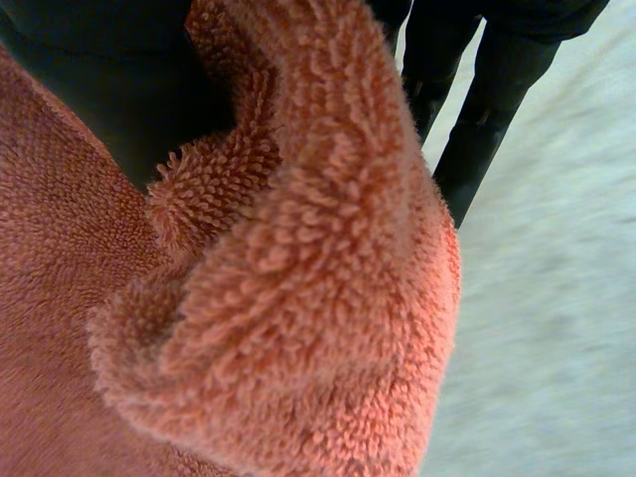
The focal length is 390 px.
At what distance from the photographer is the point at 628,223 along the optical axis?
513 mm

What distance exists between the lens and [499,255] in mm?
548

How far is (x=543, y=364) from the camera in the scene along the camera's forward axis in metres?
0.48

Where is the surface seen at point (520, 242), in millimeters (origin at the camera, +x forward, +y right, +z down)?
(546, 288, 11)

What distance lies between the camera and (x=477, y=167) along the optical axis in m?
0.12

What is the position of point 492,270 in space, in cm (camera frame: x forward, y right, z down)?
(54.4, 24.8, 5.0)

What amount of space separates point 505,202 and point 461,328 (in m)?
0.20

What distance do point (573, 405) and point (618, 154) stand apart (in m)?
0.35

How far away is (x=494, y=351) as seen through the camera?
50.5cm

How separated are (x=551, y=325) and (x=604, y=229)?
6.01 inches

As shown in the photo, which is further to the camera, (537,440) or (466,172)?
(537,440)

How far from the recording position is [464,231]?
578 millimetres

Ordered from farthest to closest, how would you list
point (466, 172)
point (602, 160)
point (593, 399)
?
1. point (602, 160)
2. point (593, 399)
3. point (466, 172)

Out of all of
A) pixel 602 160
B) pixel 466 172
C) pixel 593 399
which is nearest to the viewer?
pixel 466 172

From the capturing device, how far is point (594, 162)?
0.56 meters

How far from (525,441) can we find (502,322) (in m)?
0.14

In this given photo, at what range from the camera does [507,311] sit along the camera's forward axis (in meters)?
0.52

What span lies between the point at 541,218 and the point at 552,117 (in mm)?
172

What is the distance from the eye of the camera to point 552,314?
50.1 centimetres

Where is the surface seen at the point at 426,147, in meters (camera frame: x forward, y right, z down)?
(0.648, 0.186, -0.145)

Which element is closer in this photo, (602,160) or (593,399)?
(593,399)

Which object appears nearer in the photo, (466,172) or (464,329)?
(466,172)

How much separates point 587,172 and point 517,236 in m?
0.14
